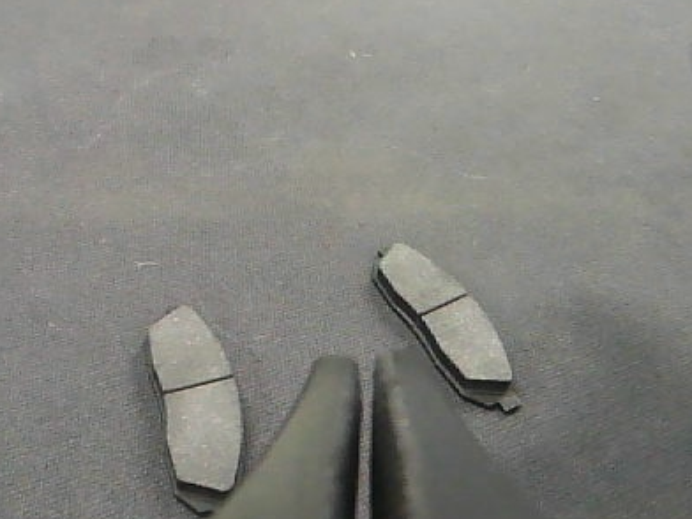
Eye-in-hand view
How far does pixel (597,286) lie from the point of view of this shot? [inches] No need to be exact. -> 19 in.
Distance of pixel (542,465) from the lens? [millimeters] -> 405 mm.
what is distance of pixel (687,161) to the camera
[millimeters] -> 576 mm.
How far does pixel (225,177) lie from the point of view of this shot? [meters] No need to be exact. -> 0.52 m.
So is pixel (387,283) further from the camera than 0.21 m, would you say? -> Yep.
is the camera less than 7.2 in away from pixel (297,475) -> Yep.
